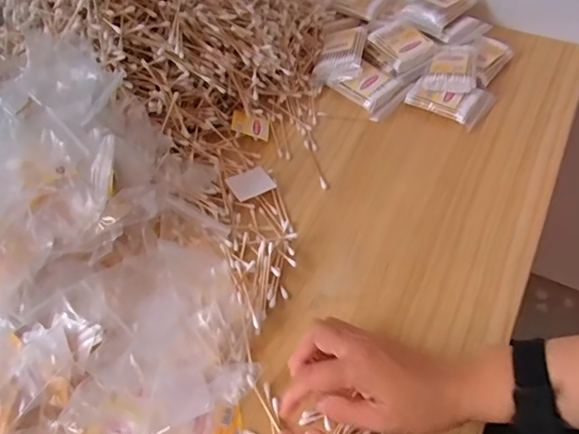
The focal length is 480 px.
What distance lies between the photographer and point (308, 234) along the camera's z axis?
0.476 m

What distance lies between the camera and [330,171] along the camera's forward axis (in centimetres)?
51.7

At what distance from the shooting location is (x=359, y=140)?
1.777 ft

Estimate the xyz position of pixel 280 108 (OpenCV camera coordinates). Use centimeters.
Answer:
(-1.1, -12.9, 56.7)

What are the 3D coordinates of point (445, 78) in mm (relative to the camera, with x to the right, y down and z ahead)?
(177, -158, 541)

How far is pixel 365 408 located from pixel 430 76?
38.5 centimetres

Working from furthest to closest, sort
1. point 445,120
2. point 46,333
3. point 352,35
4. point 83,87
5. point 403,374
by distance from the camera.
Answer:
1. point 352,35
2. point 445,120
3. point 83,87
4. point 46,333
5. point 403,374

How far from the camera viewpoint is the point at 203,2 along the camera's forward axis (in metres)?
0.535

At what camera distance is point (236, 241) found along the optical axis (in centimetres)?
46.2

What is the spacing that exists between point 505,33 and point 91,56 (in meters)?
0.510

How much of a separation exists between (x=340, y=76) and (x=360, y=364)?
36.9 centimetres

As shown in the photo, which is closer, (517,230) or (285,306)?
(285,306)

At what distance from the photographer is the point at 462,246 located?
467mm

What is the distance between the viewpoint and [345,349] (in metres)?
0.351

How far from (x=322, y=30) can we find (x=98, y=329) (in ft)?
1.531

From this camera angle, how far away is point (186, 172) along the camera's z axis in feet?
1.608

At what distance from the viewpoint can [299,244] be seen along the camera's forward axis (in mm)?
469

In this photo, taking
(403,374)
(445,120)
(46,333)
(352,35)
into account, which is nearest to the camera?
(403,374)

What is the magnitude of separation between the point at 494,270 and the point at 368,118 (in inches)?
8.83

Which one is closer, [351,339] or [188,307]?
[351,339]

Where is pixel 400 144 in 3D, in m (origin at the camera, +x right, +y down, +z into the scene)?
(0.125, -0.081, 0.537)

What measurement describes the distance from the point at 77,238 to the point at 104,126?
108mm

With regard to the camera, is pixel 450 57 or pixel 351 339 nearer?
pixel 351 339
